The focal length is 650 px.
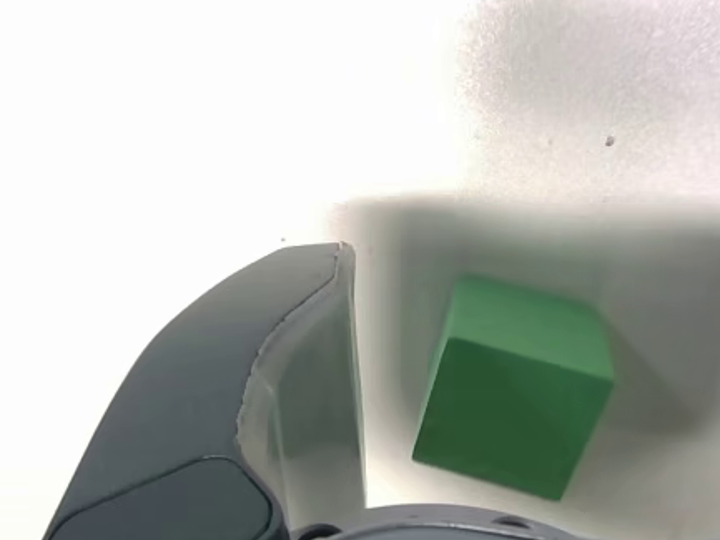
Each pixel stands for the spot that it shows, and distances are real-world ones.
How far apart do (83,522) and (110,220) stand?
0.501 feet

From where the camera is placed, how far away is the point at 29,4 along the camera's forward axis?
0.182 metres

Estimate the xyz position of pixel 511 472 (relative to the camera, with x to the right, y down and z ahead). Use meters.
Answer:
(0.040, 0.053, 0.168)

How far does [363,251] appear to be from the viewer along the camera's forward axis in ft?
0.631

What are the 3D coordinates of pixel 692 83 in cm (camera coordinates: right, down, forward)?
(7.8, -4.4, 15.7)

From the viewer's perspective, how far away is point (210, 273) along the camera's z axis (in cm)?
20.6

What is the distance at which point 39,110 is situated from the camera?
0.195 metres

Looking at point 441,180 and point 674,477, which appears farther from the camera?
point 674,477

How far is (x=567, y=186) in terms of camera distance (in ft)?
0.567

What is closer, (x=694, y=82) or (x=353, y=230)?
(x=694, y=82)

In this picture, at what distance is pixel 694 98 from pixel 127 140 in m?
0.152

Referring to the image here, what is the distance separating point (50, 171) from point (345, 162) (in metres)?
0.095

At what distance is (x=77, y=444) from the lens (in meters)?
0.251

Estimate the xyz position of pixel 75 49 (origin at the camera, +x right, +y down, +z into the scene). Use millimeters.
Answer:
(-81, -62, 185)

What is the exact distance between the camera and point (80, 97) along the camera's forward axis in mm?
190

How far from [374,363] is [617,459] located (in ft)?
0.270

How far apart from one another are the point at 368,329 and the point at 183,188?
7.1cm

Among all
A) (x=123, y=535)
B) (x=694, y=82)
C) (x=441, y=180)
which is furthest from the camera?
(x=441, y=180)

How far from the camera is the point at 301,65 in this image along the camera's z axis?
17.4cm

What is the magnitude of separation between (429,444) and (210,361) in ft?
0.314

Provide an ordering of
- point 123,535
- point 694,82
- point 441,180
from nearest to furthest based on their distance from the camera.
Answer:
point 123,535 < point 694,82 < point 441,180

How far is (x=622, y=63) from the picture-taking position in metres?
0.158

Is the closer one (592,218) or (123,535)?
(123,535)
